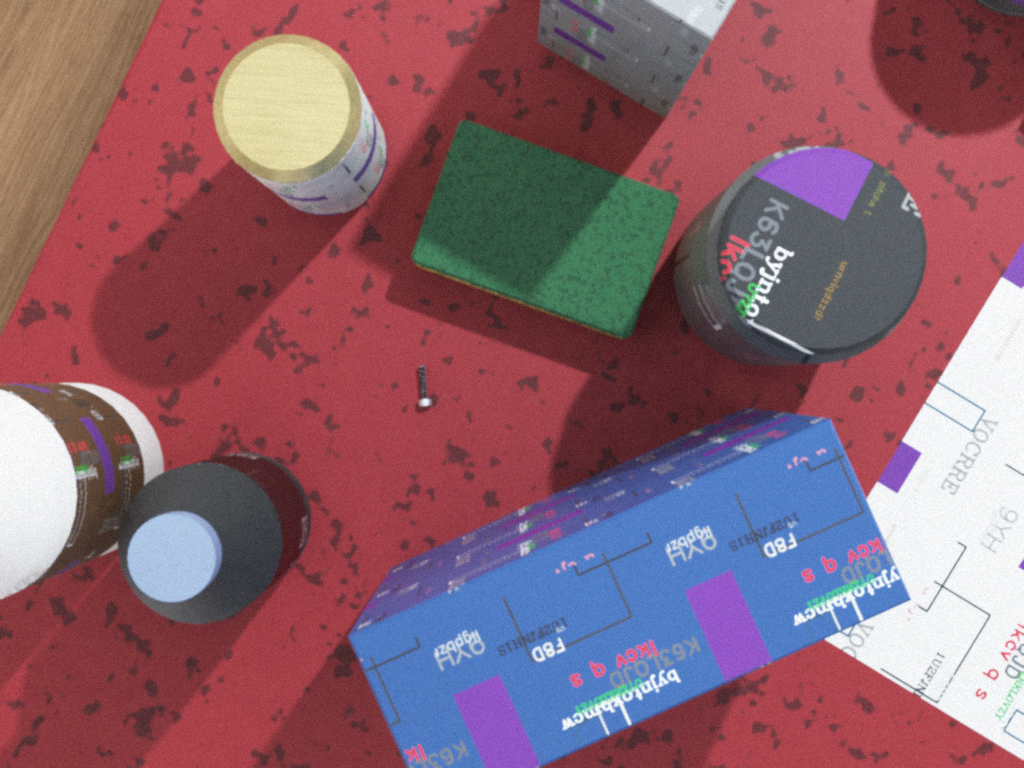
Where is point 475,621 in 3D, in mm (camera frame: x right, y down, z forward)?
(-12, 75, 548)

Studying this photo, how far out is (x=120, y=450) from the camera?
0.673 metres

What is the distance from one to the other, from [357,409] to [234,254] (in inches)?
3.36

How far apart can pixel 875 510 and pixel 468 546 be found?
0.617 ft

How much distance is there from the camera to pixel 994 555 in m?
0.748

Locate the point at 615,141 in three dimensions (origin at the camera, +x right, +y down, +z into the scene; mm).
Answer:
(45, -105, 748)

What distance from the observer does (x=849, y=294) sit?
60.1 cm

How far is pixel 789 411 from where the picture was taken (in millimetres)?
748

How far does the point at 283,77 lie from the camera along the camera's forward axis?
0.614 meters

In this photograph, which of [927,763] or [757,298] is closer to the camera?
[757,298]

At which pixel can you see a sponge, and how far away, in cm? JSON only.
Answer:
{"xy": [544, 230], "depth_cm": 71.9}

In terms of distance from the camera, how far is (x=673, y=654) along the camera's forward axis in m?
0.548

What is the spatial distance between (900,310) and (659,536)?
12.7 centimetres

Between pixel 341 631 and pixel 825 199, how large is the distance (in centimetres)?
29.0

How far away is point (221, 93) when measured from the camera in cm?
61.5

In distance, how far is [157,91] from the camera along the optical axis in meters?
0.748

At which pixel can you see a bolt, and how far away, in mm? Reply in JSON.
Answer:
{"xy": [424, 389], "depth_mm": 744}

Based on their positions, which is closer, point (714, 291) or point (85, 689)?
point (714, 291)
